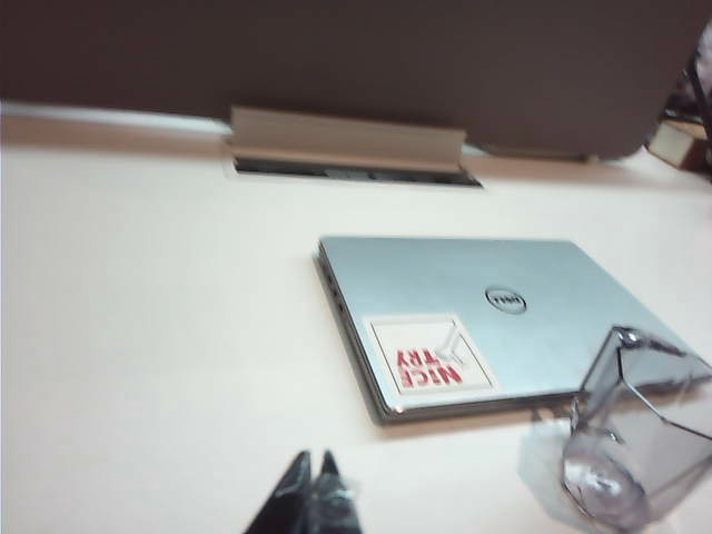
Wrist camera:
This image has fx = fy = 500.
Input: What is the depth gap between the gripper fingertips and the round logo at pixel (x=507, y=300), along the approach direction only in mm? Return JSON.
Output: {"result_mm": 345}
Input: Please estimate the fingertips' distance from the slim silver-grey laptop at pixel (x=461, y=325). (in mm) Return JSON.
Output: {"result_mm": 356}
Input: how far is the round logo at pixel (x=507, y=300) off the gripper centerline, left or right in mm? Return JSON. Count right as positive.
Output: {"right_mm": 142}
